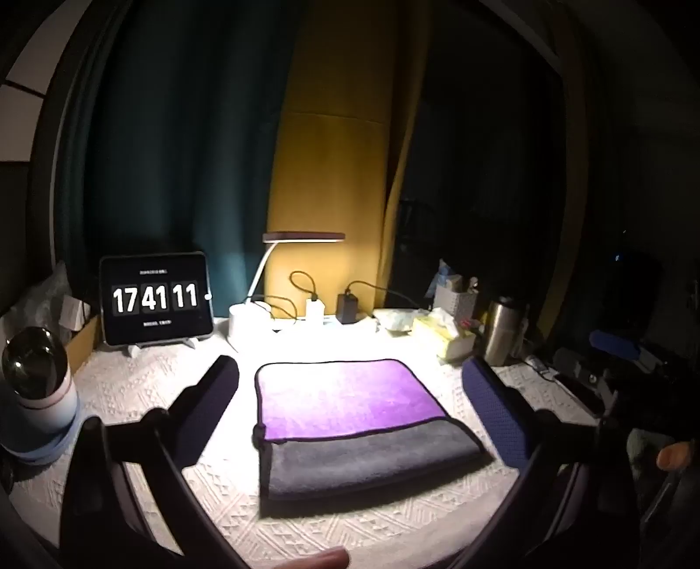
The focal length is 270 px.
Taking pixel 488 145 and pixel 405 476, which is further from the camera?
pixel 488 145

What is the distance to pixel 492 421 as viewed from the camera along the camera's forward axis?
0.260 ft

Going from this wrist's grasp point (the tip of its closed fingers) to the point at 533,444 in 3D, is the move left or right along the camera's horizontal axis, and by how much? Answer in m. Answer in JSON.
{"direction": "right", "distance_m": 0.056}

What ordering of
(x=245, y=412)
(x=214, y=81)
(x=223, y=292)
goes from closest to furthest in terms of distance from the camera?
(x=245, y=412) < (x=214, y=81) < (x=223, y=292)

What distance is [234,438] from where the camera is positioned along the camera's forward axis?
0.963 feet

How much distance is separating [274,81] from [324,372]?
61.9 cm

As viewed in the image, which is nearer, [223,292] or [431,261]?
[223,292]

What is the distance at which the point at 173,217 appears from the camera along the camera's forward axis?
1.590 feet

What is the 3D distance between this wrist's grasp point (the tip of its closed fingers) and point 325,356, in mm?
426

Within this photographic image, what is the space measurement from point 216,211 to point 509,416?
576 mm

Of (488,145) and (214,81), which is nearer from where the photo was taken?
(214,81)

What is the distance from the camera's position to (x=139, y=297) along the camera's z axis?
1.363 ft

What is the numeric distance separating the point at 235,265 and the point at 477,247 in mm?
780

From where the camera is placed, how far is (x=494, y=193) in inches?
33.64

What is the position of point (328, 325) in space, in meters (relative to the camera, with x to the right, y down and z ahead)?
(-0.046, 0.100, 0.626)

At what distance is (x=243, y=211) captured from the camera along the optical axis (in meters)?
0.530

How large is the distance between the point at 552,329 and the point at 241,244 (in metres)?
1.307

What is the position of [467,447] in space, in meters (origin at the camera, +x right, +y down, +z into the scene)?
(0.166, 0.230, 0.297)

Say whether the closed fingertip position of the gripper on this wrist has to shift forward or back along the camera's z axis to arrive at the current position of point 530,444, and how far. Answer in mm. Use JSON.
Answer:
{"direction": "back", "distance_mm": 74}

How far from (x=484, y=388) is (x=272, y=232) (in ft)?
1.126

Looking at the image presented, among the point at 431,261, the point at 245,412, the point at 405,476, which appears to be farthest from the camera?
the point at 431,261

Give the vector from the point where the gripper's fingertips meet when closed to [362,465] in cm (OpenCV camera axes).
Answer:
(1.8, 18.8, 14.3)

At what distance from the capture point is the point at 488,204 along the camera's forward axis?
2.790ft

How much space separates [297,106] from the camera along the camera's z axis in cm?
46.8

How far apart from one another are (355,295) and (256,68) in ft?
1.965

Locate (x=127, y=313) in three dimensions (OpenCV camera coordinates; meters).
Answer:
(-0.433, 0.060, 0.393)

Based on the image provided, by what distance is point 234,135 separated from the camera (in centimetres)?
45.1
